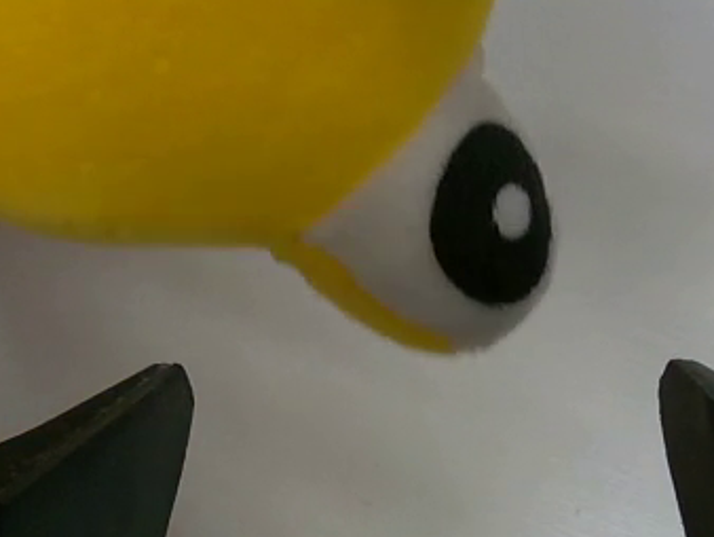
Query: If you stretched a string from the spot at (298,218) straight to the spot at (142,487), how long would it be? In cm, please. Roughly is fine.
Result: 6 centimeters.
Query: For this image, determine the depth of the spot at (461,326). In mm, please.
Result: 100 millimeters.
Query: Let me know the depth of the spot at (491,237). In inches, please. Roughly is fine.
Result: 4 inches.
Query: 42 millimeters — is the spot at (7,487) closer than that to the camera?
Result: No.
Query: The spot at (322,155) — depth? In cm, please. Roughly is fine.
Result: 9 centimeters.
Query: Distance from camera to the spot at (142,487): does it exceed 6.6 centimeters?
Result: Yes.
